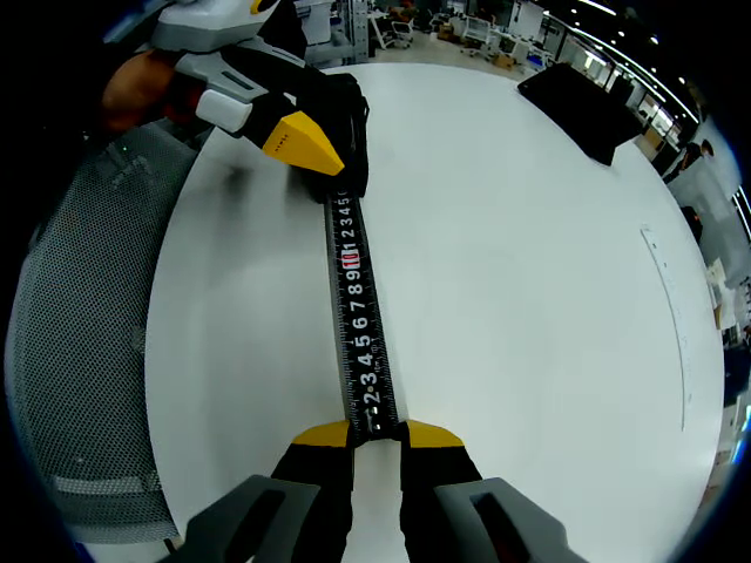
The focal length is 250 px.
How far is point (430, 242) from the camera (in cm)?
16.5
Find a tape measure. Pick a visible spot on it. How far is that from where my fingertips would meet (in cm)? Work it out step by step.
Where the fingertips would meet: at (385, 410), depth ≈ 12.5 cm
Tape measure: at (364, 358), depth ≈ 11.9 cm
Ahead = object depth − fingertip depth = 11.9 − 12.5 = -0.6 cm
Right of the fingertips ≈ -1.1 cm
Down from the fingertips ≈ -3.2 cm
Total distance = √(ahead² + right² + down²) = √((-0.6)² + (-1.1)² + (-3.2)²) = 3.4 cm
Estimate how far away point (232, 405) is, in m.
0.128
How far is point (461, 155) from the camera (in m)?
0.195
